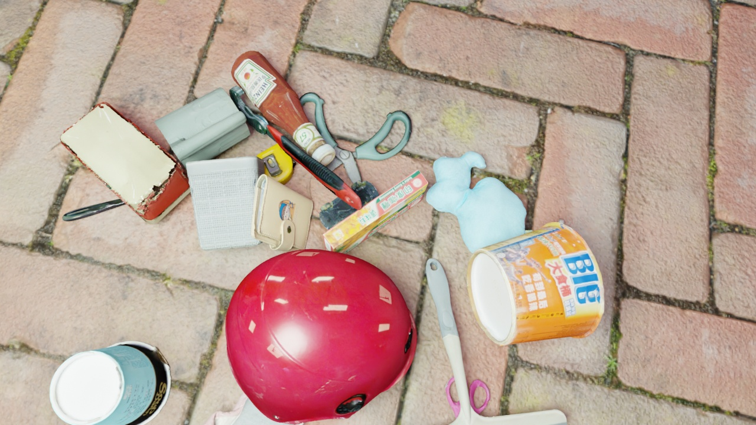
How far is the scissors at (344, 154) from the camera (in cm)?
80.7
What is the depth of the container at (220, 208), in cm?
71.8
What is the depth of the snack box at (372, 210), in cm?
73.9
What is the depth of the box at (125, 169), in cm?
73.0
